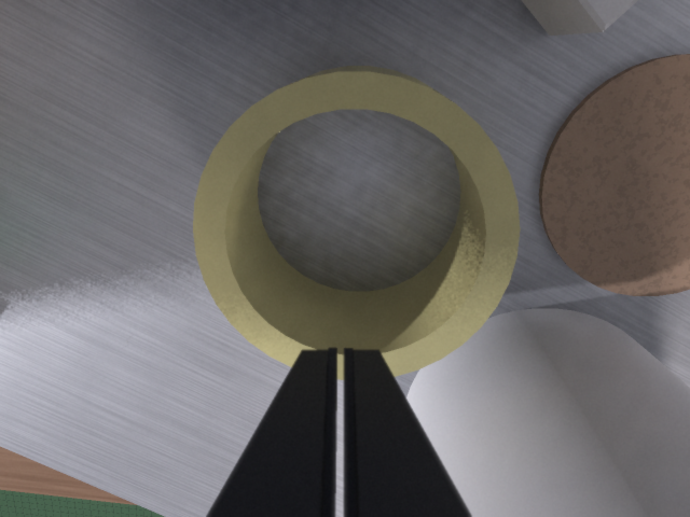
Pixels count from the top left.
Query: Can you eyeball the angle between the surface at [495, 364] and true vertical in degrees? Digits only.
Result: 4
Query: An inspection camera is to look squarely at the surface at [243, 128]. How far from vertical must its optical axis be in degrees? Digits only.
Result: 0
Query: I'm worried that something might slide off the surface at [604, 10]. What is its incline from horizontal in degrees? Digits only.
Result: 1
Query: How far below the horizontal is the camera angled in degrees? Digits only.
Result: 68
